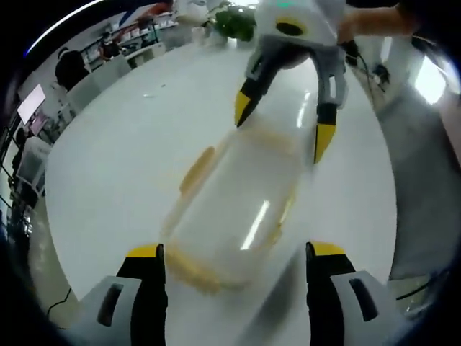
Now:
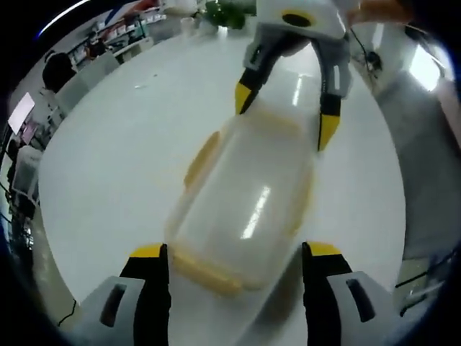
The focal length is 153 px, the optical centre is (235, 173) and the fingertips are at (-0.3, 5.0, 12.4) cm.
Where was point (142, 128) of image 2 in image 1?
[148, 135]
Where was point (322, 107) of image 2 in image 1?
[319, 117]
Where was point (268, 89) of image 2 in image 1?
[267, 102]
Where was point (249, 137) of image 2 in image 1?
[245, 151]
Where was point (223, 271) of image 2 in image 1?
[214, 272]
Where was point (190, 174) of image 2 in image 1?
[186, 181]
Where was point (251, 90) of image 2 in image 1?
[250, 99]
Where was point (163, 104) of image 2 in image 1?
[169, 114]
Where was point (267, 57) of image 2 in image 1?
[267, 68]
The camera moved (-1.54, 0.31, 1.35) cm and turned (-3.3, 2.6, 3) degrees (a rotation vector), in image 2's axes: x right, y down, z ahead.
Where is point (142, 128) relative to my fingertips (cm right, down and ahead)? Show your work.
In image 1: (148, 135)
Lens distortion: too large to triangulate
Estimated depth: about 20.1 cm
Right of the camera: about -14.5 cm
Down from the camera: about -7.0 cm
From the fingertips = (right, down, depth) - fingertips = (-14.5, -7.0, 20.1) - (-0.3, 5.0, 12.4) = (-14.2, -12.0, 7.7) cm
Between the fingers? no
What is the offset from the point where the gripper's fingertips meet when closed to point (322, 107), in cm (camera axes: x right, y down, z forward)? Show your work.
In image 1: (319, 117)
Lens distortion: too large to triangulate
Estimated depth: about 13.0 cm
Right of the camera: about 9.1 cm
Down from the camera: about -6.9 cm
From the fingertips = (right, down, depth) - fingertips = (9.1, -6.9, 13.0) - (-0.3, 5.0, 12.4) = (9.4, -11.9, 0.6) cm
Between the fingers? no
